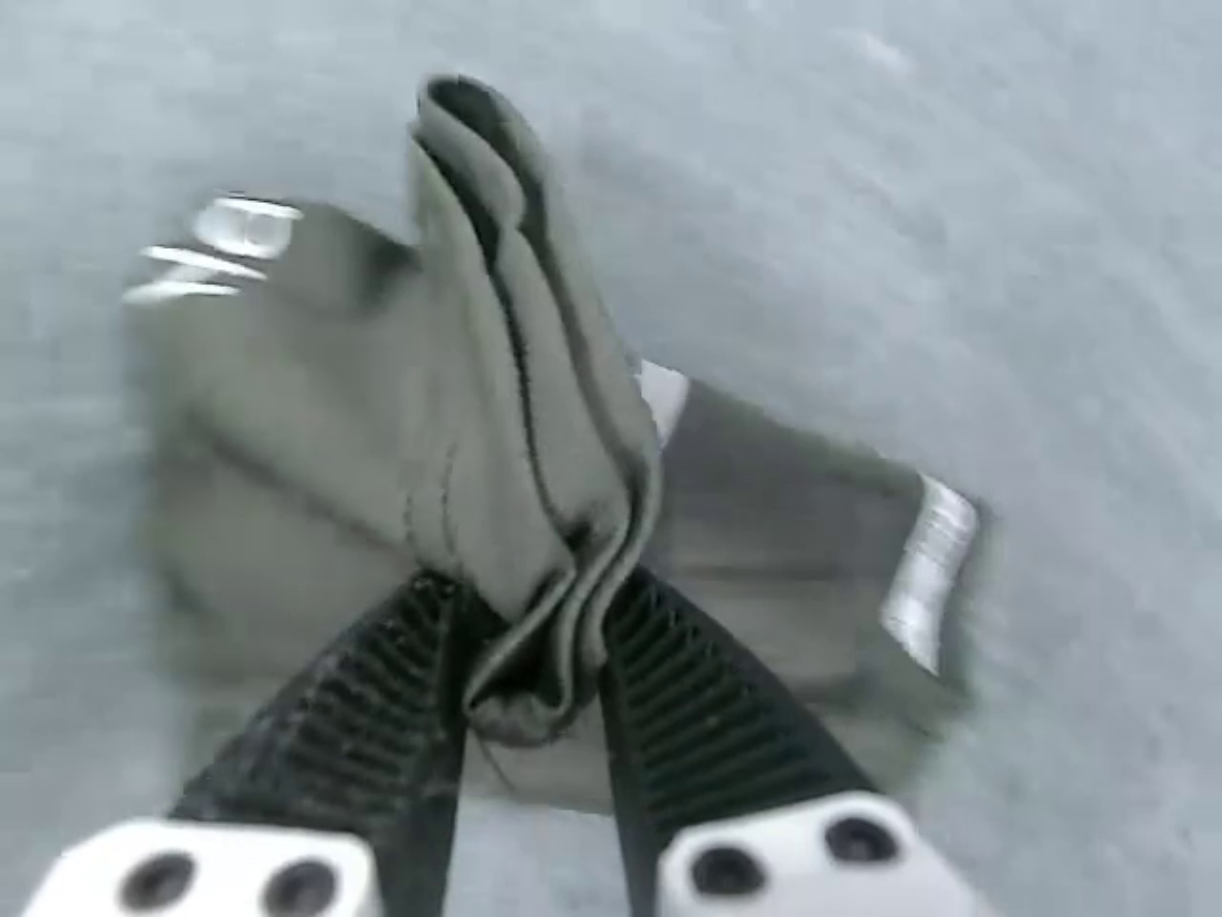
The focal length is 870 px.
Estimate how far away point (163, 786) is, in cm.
21.6
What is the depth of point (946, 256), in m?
0.252
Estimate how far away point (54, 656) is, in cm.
21.3
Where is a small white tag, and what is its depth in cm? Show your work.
Location: (944, 530)
Opposite edges: (907, 652), (950, 492)
Span in pixels = √((950 - 907)² + (652 - 492)²) = 166 px
Real span ≈ 4.8 cm
Distance from the camera = focal length × real span / span in pixels = 870 × 4.8 / 166 = 25.2 cm
